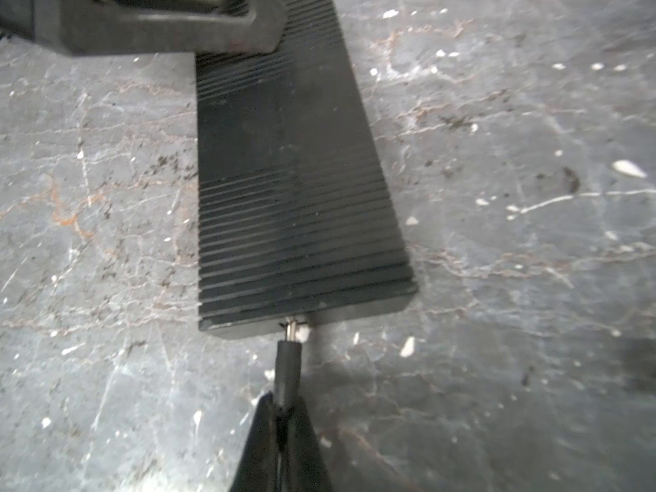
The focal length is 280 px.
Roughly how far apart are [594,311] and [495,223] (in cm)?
3.8

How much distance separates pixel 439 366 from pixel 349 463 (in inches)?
1.63

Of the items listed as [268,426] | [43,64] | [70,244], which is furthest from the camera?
[43,64]

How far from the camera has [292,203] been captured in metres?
0.10

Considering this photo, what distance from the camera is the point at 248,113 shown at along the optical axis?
11.1 centimetres

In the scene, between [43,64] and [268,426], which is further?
[43,64]

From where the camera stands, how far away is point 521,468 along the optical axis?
92 millimetres

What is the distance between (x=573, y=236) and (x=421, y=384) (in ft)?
0.24

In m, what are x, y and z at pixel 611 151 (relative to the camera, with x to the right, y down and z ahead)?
(0.105, -0.033, 0.125)

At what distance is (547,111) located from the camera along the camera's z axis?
133 mm

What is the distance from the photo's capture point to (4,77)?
0.17 meters

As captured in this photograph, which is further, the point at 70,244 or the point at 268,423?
the point at 70,244

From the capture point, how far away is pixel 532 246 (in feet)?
0.38

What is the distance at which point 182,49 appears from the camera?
0.323 feet

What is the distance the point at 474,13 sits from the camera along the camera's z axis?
6.06 inches

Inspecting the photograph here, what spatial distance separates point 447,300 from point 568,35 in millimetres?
129

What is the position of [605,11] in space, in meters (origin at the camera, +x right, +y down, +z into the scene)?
(0.120, -0.097, 0.148)
